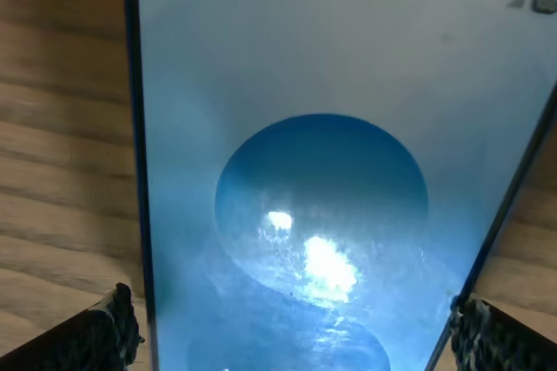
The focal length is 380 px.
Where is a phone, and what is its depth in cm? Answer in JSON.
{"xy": [347, 94], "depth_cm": 7.1}
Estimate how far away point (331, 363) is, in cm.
10.0
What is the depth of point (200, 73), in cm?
7.1
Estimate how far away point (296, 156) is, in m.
0.08
